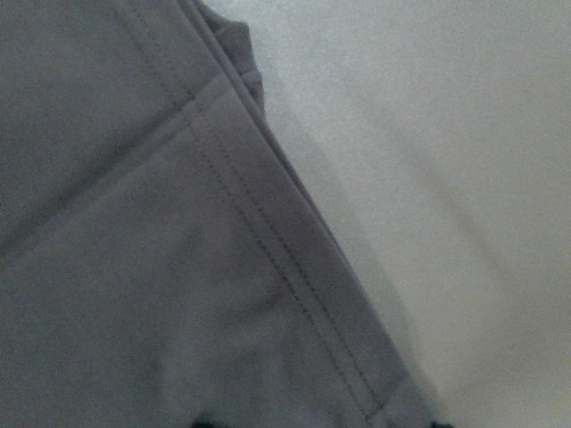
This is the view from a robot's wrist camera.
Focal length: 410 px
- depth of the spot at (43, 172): 5.9 inches
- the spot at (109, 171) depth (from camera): 5.9 inches
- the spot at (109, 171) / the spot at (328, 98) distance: 3.3 inches
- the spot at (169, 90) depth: 6.0 inches
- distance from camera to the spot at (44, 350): 5.7 inches
